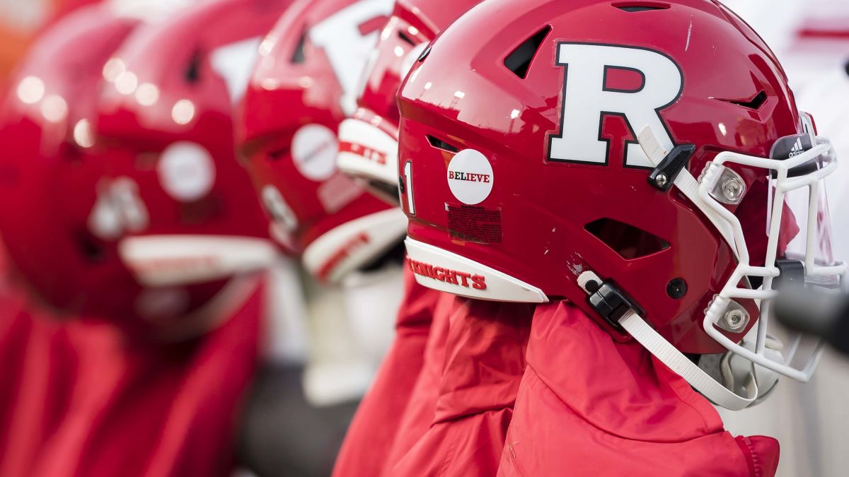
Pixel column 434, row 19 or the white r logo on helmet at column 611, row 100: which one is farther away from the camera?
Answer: pixel column 434, row 19
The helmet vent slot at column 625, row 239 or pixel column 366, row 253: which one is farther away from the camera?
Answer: pixel column 366, row 253
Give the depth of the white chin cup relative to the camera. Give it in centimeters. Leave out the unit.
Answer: 104.9
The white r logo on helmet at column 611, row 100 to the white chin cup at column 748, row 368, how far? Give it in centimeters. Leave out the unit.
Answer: 24.8
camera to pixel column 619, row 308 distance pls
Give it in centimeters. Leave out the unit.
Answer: 97.7
